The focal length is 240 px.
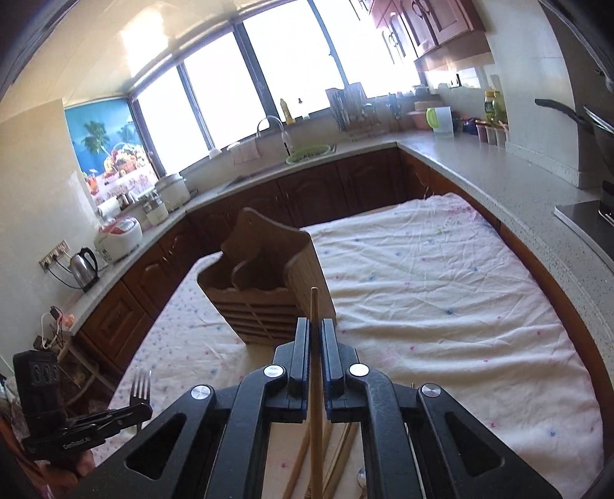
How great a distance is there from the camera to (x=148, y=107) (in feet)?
5.26

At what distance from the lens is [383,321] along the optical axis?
0.30 meters

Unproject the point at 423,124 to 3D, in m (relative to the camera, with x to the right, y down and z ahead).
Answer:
(0.724, -0.897, 1.214)

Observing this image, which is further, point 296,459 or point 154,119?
point 154,119

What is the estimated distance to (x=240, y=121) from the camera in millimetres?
1753

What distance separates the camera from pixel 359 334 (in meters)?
0.30

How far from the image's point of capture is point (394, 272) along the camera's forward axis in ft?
1.22

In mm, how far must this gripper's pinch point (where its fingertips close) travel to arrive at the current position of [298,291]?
110

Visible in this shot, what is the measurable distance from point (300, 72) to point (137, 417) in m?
2.15

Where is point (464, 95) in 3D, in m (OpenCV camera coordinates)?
(0.915, -1.009, 0.915)

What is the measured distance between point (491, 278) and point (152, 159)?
2.74 metres

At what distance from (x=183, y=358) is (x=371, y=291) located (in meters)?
0.35

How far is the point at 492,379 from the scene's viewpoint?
0.17 meters

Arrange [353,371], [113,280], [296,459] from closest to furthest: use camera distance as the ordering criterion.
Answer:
[353,371] → [296,459] → [113,280]

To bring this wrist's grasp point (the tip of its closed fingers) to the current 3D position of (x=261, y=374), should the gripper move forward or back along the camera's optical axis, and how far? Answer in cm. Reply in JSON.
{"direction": "back", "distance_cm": 5.2}

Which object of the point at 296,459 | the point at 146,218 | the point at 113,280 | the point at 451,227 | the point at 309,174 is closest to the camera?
the point at 296,459

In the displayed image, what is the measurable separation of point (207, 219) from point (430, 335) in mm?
1548

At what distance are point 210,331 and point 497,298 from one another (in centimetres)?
47.6

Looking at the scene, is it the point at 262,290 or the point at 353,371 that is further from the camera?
the point at 262,290

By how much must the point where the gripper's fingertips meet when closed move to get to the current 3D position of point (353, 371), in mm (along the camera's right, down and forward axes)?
(14, 3, -50)

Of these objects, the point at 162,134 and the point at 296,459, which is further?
the point at 162,134

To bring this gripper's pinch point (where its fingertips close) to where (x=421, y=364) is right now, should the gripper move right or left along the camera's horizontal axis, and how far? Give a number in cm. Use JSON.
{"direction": "right", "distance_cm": 12.3}

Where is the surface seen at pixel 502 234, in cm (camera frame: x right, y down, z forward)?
(38.0, -5.8, 35.5)

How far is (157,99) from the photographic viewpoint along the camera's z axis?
1.57 m

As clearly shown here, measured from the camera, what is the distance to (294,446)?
19.6cm

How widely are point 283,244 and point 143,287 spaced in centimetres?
117.0

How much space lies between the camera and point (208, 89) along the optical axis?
1.56m
